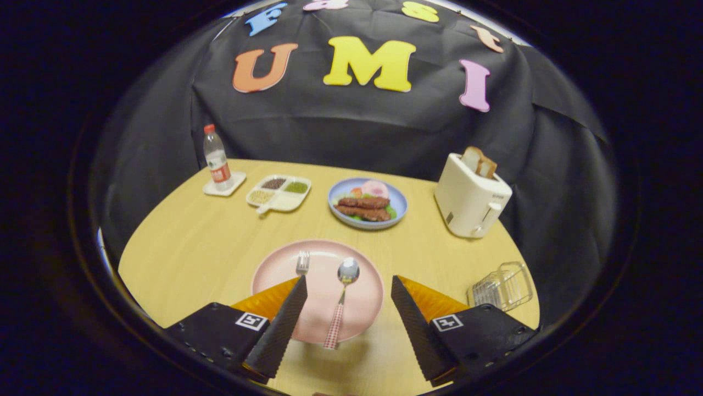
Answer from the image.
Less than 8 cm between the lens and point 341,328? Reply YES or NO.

NO.

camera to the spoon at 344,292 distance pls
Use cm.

Roughly 24.6 cm.

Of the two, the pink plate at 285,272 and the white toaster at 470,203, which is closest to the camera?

The pink plate.

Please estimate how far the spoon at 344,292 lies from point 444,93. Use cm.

Roughly 82.9 cm.

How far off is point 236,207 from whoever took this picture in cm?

Roughly 40.0 cm.

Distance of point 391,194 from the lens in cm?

Roughly 49.7 cm.

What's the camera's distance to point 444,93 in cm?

Roughly 52.3 cm.

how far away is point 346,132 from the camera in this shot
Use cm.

Roughly 66.4 cm.

